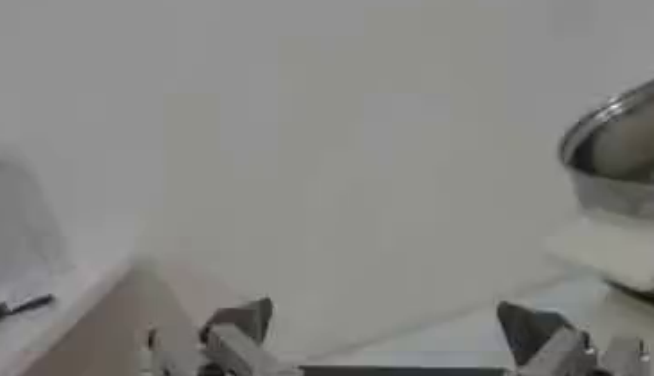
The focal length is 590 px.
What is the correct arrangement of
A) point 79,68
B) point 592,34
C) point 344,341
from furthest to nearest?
point 344,341 → point 79,68 → point 592,34

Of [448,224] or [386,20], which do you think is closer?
[386,20]

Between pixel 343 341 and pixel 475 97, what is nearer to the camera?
pixel 475 97

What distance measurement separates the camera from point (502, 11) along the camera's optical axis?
61.5cm

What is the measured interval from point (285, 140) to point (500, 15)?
274 millimetres

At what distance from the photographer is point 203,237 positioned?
0.718 metres

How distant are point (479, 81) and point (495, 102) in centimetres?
3.0

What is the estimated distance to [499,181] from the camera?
2.181 ft

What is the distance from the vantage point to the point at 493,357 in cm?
60.6

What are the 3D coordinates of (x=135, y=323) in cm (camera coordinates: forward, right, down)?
(75.8, -23.8, 16.8)

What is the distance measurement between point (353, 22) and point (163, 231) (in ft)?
1.095

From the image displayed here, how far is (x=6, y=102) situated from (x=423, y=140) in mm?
482

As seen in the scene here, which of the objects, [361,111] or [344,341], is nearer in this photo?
[361,111]

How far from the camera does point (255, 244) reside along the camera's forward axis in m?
0.714

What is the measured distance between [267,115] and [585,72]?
0.353 m

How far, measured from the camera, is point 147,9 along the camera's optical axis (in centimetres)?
65.4

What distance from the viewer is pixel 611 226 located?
319mm

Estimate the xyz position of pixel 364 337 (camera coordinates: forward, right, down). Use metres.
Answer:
(0.731, 0.047, 0.183)

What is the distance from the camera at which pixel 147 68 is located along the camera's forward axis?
0.672 metres

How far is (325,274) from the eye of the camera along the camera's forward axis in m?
0.715

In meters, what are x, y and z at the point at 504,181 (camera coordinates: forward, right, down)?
(0.664, 0.203, -0.007)

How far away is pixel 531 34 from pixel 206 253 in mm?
449

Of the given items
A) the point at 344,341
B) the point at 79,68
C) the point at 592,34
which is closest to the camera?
the point at 592,34
